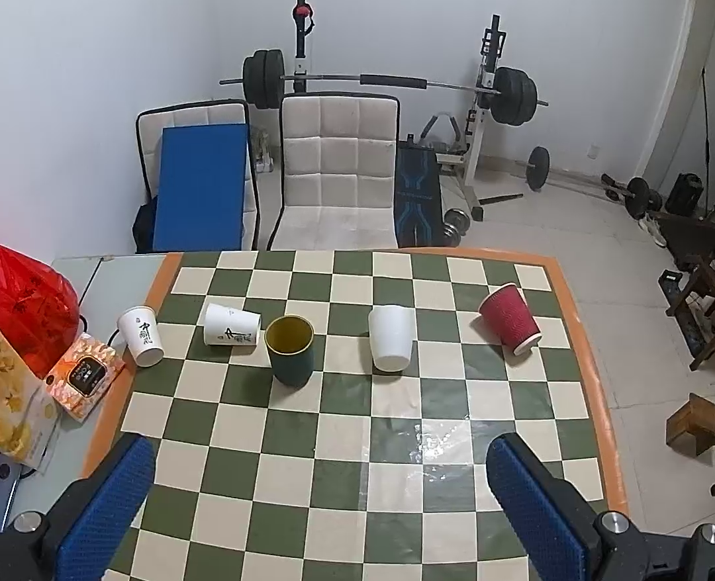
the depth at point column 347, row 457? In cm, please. Roughly 55.5 centimeters from the viewpoint.
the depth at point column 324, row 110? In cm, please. Roughly 124.6 centimeters from the viewpoint.
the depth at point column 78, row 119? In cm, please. Roughly 84.0 centimeters from the viewpoint.
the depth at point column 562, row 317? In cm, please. Roughly 76.7 centimeters from the viewpoint.
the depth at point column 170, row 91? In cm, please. Roughly 141.8 centimeters from the viewpoint.
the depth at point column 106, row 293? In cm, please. Roughly 73.9 centimeters from the viewpoint.
